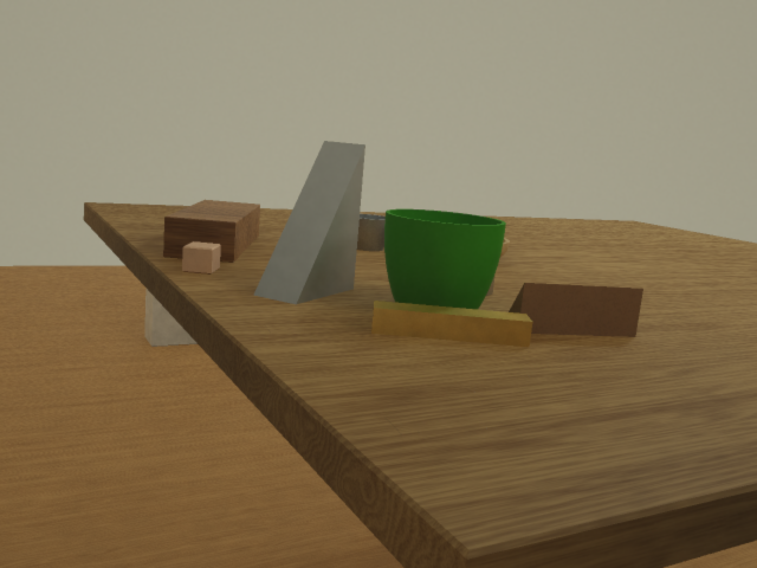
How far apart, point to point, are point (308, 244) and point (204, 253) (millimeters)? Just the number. 115
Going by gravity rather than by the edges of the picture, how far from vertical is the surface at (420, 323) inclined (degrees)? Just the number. 0
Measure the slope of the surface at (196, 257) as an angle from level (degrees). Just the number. 90
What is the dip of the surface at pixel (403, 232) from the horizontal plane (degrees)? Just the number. 88
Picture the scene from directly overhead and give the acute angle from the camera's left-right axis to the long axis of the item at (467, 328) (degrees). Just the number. 0
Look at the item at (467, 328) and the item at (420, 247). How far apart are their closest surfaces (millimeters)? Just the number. 27
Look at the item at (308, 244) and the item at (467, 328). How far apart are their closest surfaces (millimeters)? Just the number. 75
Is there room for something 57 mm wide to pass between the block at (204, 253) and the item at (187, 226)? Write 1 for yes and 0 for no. 0
